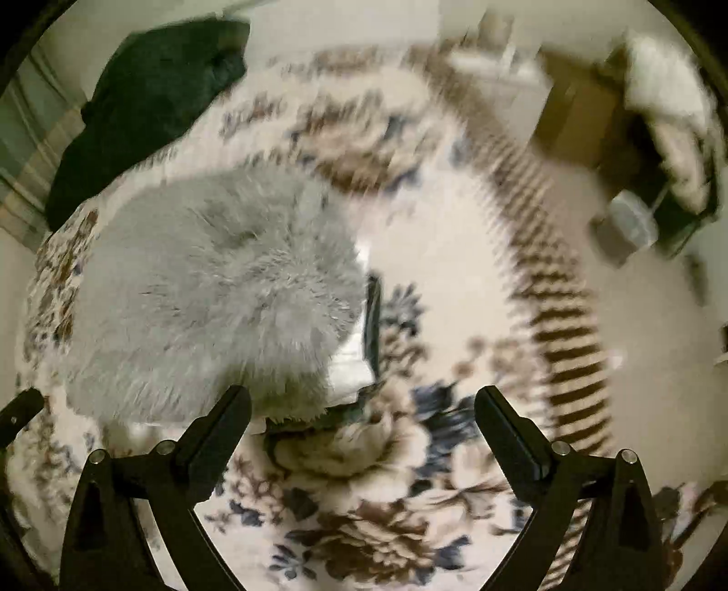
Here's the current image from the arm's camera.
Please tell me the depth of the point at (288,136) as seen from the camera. 530 mm.
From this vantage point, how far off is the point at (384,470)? 292 mm.
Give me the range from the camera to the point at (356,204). 437 mm.
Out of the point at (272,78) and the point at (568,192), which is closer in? The point at (272,78).
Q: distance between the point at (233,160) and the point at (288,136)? 137 mm.
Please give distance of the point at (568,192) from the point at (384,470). 1602 mm.
